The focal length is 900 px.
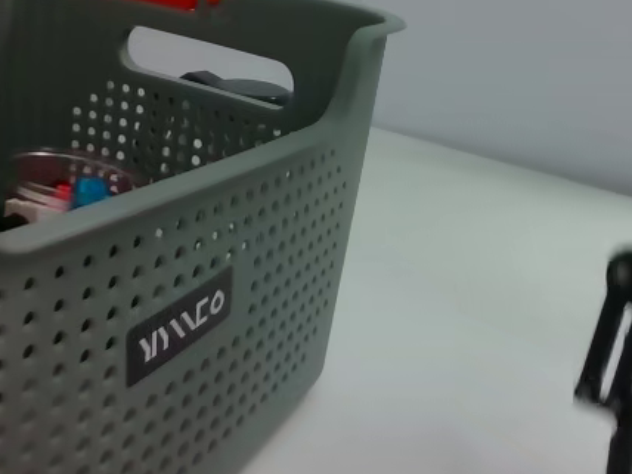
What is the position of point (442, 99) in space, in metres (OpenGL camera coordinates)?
(0.132, 0.144, -0.932)

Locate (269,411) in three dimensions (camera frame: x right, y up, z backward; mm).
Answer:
(-20, -77, -403)

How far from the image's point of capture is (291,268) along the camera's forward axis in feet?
1.245

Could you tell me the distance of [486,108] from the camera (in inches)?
36.05

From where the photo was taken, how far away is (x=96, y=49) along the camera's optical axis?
51.7cm

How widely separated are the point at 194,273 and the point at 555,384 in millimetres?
271

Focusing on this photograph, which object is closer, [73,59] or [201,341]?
[201,341]

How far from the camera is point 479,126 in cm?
92.4

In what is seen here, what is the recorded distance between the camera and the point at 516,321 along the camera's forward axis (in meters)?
0.571

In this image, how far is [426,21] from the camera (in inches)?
35.93

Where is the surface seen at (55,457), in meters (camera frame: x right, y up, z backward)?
(-0.076, -0.064, -0.273)

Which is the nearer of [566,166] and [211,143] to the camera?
[211,143]

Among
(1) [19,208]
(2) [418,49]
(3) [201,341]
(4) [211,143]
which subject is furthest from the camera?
(2) [418,49]

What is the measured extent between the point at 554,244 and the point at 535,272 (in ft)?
0.214

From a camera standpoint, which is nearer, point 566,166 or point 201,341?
point 201,341

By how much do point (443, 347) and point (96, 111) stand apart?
0.802 feet

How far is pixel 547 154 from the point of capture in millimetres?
905

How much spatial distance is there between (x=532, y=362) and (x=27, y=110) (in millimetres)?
329

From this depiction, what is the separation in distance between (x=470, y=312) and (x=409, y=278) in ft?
0.176

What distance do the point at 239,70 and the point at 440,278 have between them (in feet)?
0.962

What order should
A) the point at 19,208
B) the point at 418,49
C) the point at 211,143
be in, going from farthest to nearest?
the point at 418,49 → the point at 211,143 → the point at 19,208

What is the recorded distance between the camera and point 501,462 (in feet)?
1.415

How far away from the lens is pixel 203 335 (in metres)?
0.325
